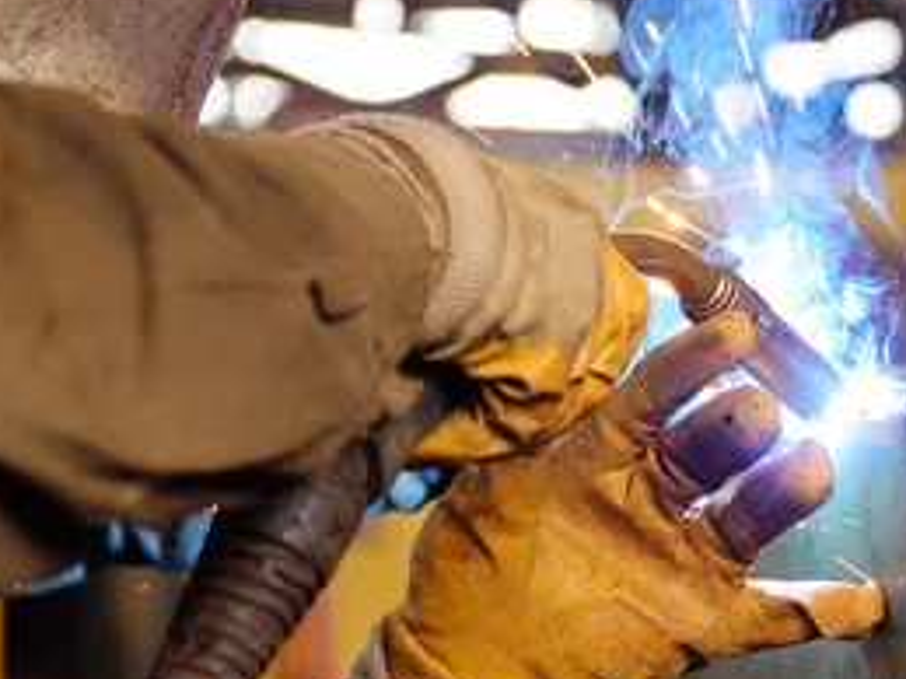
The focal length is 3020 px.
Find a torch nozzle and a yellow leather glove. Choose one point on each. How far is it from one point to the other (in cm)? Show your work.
Torch nozzle: at (736, 295), depth ~ 119.7 cm
Yellow leather glove: at (610, 568), depth ~ 118.7 cm
Gap across the image ~ 11.8 cm
Depth gap = 119.7 - 118.7 = 1.0 cm
Distance = sqrt(gap across the image**2 + depth gap**2) = sqrt(11.8**2 + 1.0**2) = 11.8 cm
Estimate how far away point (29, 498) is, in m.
0.97
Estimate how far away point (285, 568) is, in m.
1.07
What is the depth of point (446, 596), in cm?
120.4
